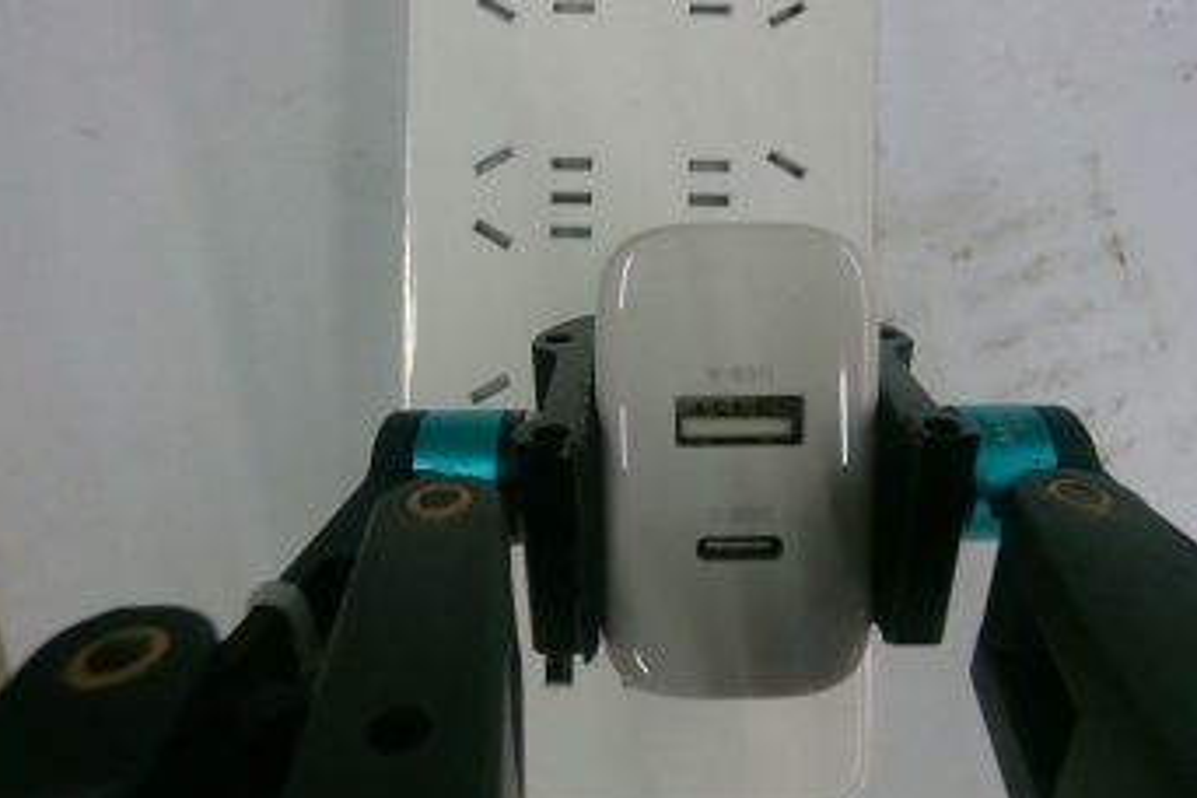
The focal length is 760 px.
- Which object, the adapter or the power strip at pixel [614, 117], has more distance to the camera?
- the power strip
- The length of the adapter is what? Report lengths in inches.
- 2.3 in
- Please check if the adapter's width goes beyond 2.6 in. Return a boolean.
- false
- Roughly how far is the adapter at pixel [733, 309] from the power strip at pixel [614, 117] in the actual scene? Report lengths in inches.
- 2.6 in
